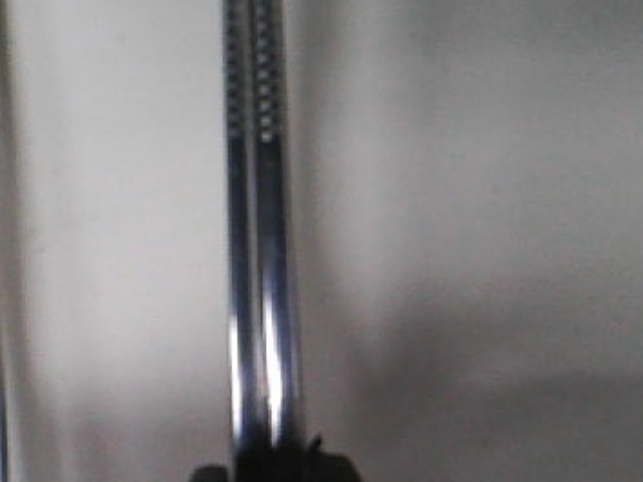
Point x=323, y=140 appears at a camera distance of 137 millimetres.
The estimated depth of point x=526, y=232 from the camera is 134 millimetres.
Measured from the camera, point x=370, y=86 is 136 millimetres away.
